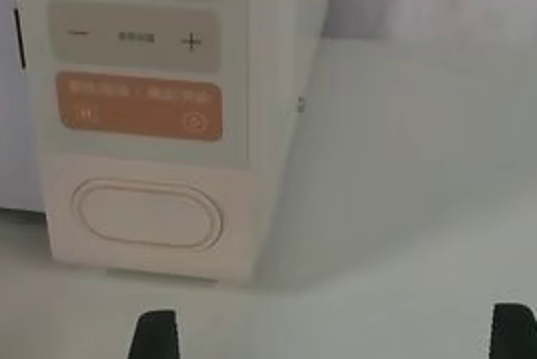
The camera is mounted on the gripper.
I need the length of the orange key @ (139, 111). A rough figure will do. around 6 centimeters
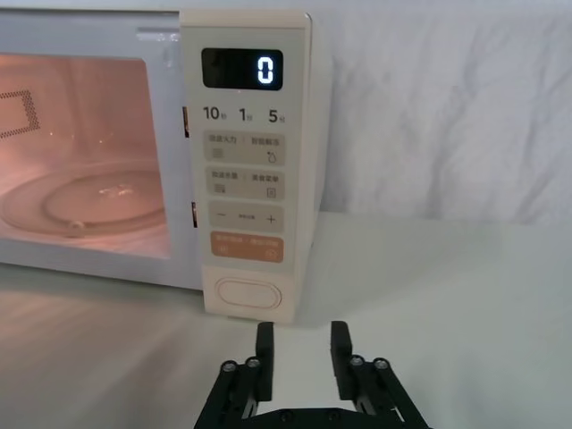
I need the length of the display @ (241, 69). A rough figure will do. around 5 centimeters
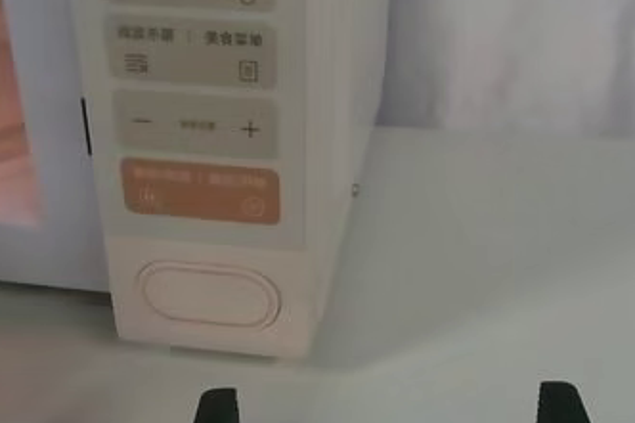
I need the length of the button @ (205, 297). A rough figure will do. around 6 centimeters
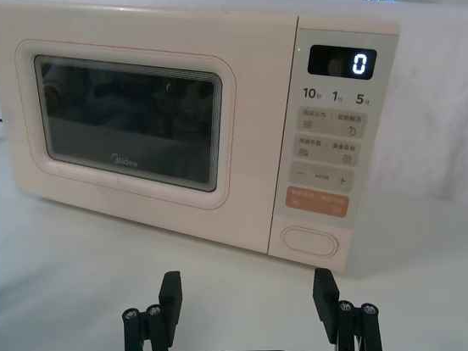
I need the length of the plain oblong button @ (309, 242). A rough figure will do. around 6 centimeters
